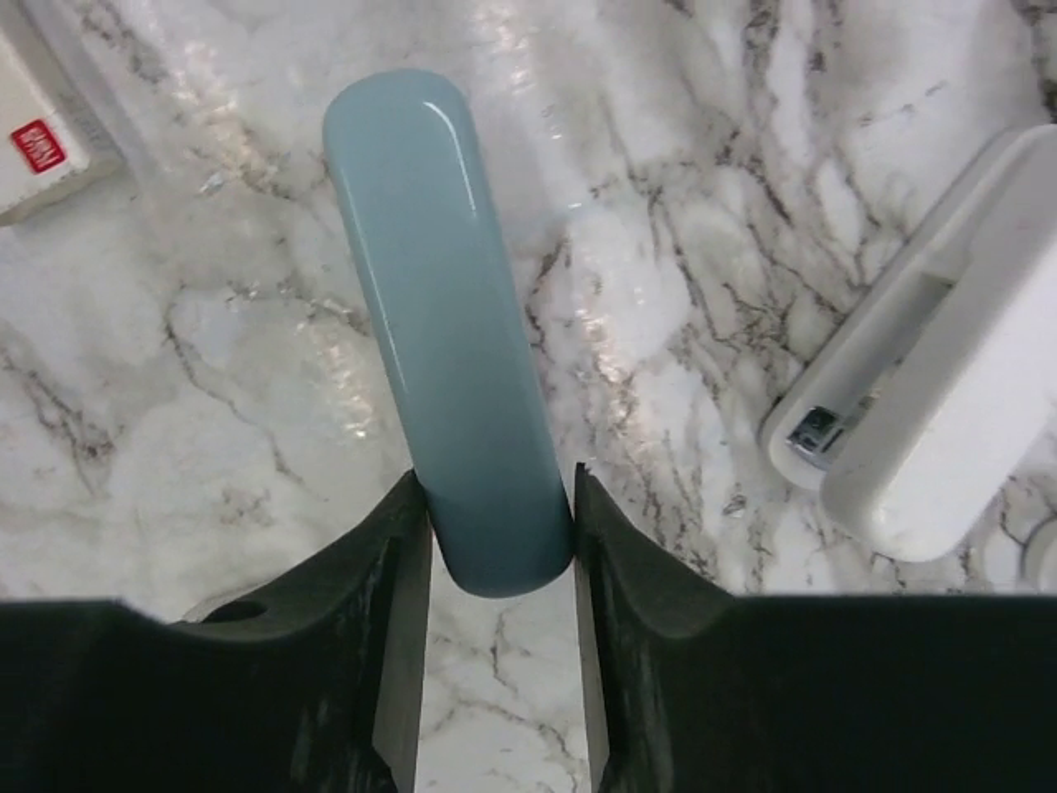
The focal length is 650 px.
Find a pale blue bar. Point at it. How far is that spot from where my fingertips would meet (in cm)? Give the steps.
Where the fingertips would meet: at (506, 486), depth: about 14.9 cm
Pale blue bar: at (405, 166), depth: about 11.6 cm
Forward = object depth - fingertip depth = 11.6 - 14.9 = -3.3 cm
Right of the fingertips: about -1.7 cm
Down from the fingertips: about -6.2 cm
Total distance = sqrt(forward^2 + right^2 + down^2) = sqrt((-3.3)^2 + (-1.7)^2 + (-6.2)^2) = 7.2 cm
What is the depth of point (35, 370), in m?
0.16
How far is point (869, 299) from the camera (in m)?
0.17
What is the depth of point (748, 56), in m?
0.15
